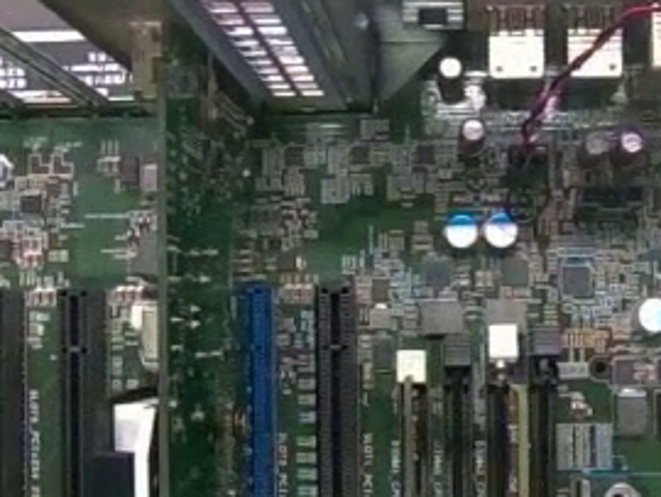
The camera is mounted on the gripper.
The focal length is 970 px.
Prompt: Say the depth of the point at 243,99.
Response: 22.2 cm.

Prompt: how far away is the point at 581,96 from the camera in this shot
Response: That's 23.2 cm.

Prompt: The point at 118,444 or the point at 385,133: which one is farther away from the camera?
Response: It would be the point at 385,133.

